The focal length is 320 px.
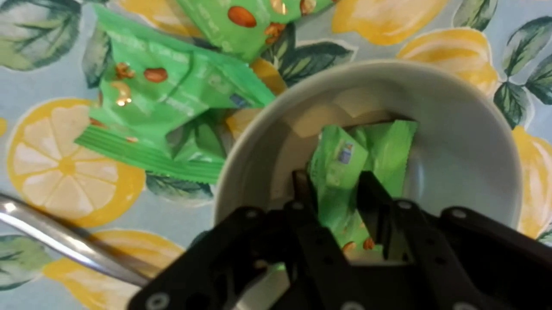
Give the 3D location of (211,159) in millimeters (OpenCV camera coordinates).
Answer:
(-36, 2, 171)

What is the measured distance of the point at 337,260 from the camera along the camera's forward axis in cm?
8.9

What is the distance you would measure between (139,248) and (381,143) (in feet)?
0.532

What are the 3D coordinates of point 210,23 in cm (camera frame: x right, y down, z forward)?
(-3.4, -6.7, 16.1)

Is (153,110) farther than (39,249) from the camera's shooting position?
No

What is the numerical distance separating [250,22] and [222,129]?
6.0cm

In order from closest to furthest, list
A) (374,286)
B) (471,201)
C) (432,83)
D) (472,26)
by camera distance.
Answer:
(374,286), (432,83), (471,201), (472,26)

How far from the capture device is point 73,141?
0.184 m

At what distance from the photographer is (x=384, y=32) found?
0.187m

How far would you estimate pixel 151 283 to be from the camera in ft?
0.283

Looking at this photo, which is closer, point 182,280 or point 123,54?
point 182,280

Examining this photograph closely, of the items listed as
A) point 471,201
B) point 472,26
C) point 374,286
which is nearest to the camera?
point 374,286

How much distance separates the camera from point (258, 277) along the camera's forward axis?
120 millimetres

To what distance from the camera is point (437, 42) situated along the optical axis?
192 millimetres

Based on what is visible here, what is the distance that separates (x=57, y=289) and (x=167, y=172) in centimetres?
11.6

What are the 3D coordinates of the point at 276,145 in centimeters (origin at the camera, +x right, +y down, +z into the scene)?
(-0.1, -0.6, 18.3)

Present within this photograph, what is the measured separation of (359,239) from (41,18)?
0.208 metres

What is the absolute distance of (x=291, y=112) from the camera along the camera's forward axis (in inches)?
6.84

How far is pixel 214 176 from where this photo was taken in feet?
0.575

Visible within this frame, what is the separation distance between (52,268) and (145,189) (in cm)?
7.8

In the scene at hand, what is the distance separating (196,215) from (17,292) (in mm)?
122

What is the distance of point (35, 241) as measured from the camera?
0.635 ft

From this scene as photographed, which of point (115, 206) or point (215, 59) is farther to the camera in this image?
point (115, 206)
